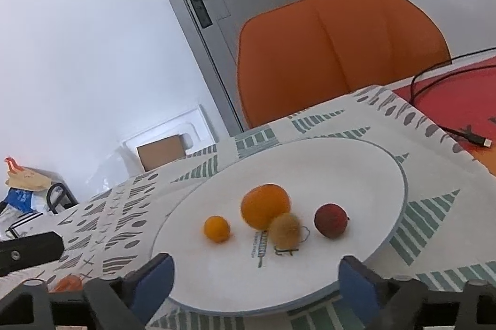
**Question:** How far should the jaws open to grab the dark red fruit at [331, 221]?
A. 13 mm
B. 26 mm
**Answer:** B

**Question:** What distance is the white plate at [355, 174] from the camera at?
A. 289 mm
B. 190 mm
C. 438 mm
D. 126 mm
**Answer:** A

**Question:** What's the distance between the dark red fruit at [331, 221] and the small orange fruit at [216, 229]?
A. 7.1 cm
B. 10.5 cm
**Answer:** B

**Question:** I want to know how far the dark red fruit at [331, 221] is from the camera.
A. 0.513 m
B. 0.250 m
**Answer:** B

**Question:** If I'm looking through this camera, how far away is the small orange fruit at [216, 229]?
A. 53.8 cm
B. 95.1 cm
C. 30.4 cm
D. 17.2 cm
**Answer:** C

